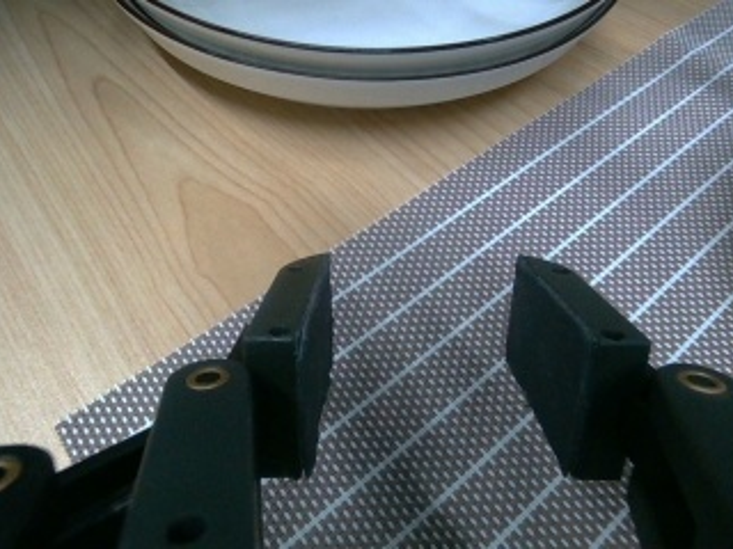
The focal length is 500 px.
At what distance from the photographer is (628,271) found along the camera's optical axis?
0.131m

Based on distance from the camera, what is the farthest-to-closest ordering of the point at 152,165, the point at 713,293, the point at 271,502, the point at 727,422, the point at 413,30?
1. the point at 413,30
2. the point at 152,165
3. the point at 713,293
4. the point at 271,502
5. the point at 727,422

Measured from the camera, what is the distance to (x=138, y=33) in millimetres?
183

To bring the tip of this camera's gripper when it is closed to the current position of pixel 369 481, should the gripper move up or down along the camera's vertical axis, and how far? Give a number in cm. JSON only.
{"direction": "down", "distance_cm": 3.7}

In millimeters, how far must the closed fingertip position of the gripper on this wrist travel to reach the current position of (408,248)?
26

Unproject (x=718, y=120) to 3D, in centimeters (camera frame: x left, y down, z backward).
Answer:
(-11.6, -5.1, -16.1)

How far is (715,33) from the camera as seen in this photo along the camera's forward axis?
7.35 inches

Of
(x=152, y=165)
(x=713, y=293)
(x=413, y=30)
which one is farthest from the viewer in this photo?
(x=413, y=30)

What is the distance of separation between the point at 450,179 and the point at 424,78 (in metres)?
0.033

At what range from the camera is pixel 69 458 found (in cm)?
10.4

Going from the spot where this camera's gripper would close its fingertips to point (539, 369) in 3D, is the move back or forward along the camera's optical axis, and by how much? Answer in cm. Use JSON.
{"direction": "back", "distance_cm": 2.8}

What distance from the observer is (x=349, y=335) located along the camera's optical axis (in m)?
0.121

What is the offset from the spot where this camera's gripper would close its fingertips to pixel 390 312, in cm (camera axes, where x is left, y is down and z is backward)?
(0.4, 0.3, -1.2)

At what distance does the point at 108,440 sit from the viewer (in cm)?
10.7

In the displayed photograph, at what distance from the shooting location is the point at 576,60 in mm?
177

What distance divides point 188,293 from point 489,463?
8.2cm

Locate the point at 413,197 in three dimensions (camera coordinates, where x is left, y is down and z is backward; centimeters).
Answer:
(-1.4, -2.2, -14.3)

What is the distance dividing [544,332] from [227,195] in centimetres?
9.8

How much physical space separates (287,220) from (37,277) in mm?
66

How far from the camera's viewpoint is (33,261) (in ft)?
0.432

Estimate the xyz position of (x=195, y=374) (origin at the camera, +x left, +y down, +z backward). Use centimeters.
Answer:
(2.3, 1.3, -6.7)

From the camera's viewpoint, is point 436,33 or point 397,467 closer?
point 397,467

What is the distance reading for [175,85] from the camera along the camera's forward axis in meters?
0.168

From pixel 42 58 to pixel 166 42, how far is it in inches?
2.82

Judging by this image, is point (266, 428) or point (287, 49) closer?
point (266, 428)

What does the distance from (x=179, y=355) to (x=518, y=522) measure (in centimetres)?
8.3

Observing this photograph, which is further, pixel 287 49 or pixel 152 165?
pixel 152 165
